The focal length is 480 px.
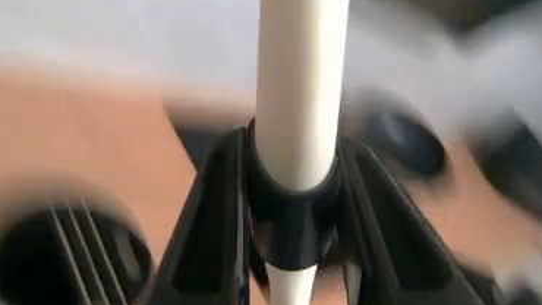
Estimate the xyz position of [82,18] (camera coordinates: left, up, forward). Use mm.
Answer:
(317, 224, 799)

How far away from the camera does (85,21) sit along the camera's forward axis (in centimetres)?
80.8

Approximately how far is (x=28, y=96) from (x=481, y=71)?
4.421 ft

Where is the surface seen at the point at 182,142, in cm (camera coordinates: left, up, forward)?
(16.9, 1.7, 89.9)

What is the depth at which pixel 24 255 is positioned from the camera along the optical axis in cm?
34.3

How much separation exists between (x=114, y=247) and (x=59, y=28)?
53.4cm

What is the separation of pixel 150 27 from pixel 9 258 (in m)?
0.638

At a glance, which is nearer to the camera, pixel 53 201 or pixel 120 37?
pixel 53 201

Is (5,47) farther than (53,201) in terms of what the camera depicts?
Yes

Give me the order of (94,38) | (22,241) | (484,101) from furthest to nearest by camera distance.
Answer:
(484,101) → (94,38) → (22,241)

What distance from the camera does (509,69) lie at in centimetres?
165.3

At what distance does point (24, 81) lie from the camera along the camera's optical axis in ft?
2.466

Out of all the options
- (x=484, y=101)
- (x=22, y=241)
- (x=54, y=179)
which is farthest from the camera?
(x=484, y=101)

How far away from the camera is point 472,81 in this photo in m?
1.593

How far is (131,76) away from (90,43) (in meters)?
0.123

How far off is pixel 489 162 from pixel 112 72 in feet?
4.404

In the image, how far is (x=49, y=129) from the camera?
0.712 metres

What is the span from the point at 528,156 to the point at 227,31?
45.36 inches

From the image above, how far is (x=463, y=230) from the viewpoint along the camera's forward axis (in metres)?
1.265

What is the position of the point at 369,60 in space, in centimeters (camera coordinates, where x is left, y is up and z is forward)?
(-25.4, 23.7, 127.3)

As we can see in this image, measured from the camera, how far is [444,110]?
1.666m

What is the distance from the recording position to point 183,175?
829mm
